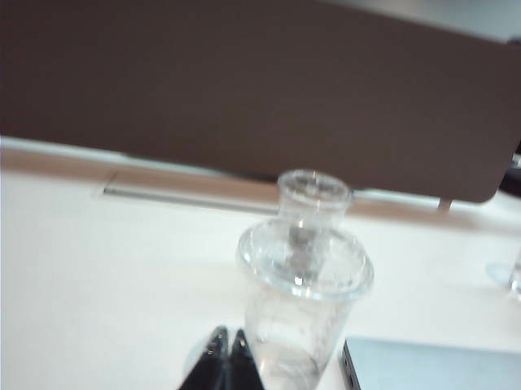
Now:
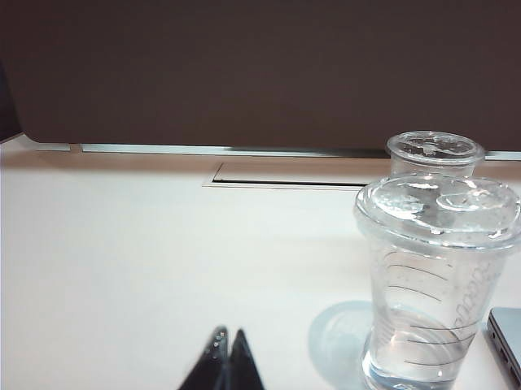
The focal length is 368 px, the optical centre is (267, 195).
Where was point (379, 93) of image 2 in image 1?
[277, 126]
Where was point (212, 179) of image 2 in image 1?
[103, 190]
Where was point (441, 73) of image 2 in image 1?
[330, 118]
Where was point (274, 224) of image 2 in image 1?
[163, 245]
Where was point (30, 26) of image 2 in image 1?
out of view
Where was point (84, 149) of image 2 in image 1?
out of view
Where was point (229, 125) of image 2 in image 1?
[126, 134]
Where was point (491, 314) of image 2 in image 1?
[345, 343]
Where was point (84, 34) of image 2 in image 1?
out of view
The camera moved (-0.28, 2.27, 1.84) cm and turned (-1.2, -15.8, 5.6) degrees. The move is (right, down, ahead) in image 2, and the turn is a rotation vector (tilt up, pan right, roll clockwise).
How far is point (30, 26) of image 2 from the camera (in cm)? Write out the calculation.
Same point in image 1: out of view, so can't triangulate
Depth by eye ≈ 62.8 cm
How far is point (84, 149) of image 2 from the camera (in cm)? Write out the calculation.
Same point in image 1: out of view, so can't triangulate
Depth by eye ≈ 78.7 cm
